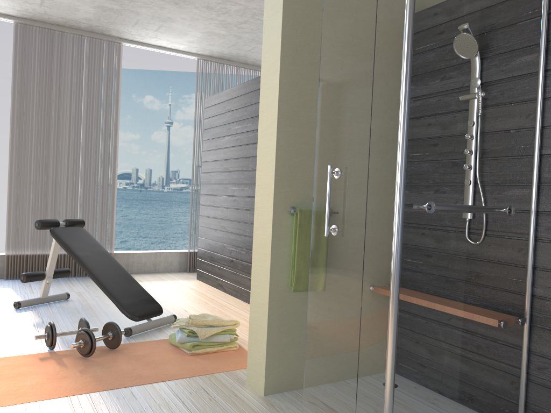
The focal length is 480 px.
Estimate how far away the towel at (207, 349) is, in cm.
320.6
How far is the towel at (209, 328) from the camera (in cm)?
321.8
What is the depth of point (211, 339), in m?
3.187
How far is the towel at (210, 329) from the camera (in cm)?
324.5
